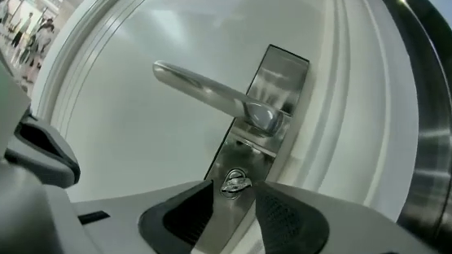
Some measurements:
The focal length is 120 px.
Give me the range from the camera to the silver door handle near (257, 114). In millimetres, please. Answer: 92
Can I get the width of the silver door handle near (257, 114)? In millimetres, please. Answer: 19
